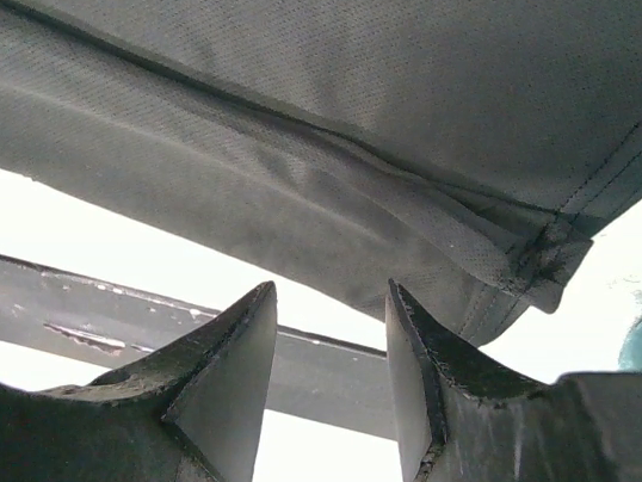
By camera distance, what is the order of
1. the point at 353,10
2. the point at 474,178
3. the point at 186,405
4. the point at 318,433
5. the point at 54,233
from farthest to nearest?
the point at 318,433, the point at 54,233, the point at 474,178, the point at 353,10, the point at 186,405

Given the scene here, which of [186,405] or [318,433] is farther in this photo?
[318,433]

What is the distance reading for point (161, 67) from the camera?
7.02 inches

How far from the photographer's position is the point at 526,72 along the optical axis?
143mm

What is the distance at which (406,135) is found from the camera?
171mm

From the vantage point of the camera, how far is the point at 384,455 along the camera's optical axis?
0.403m

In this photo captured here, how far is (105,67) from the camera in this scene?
18.2cm

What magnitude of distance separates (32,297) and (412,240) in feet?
0.920

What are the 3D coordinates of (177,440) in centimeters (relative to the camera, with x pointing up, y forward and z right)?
(-2.9, 6.9, -2.1)

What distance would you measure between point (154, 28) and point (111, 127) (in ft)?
0.185

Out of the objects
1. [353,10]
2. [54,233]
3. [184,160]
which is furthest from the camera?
[54,233]

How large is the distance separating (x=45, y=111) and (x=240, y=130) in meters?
0.096

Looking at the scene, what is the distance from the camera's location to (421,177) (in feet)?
0.599

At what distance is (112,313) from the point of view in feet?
1.078

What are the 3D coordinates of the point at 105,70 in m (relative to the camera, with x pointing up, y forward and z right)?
(0.065, 0.182, -0.082)

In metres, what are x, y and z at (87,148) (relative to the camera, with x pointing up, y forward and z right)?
(0.042, 0.220, -0.107)

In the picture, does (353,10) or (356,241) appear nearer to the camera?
(353,10)

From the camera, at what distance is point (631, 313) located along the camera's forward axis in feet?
0.680

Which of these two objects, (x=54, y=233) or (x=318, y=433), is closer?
(x=54, y=233)

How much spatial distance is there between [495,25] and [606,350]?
0.179 m

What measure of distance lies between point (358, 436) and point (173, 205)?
10.01 inches

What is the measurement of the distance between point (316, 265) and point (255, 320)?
0.395 feet

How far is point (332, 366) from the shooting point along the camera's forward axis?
30.8 centimetres
